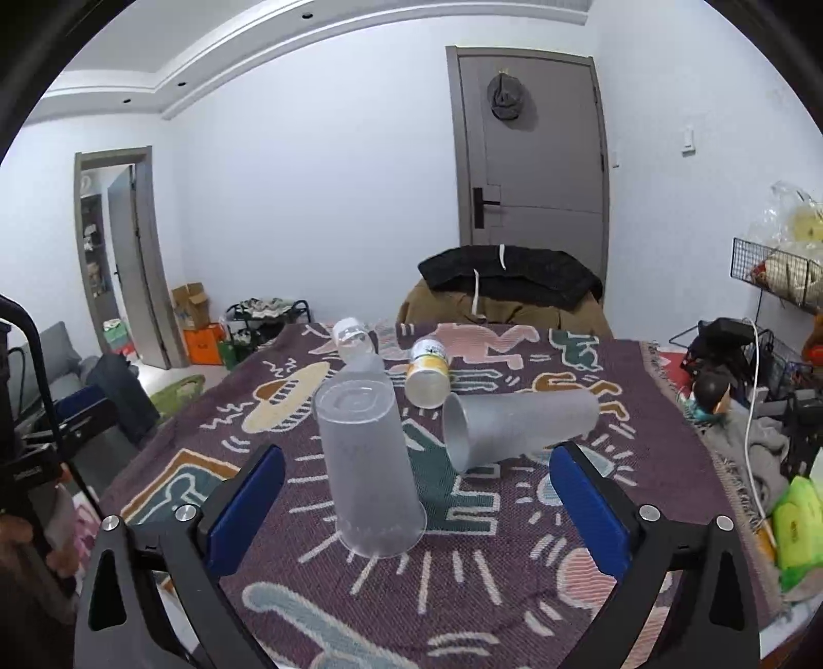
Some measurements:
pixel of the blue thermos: No blue thermos visible.
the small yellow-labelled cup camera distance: 42 cm.
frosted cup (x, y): (368, 463)
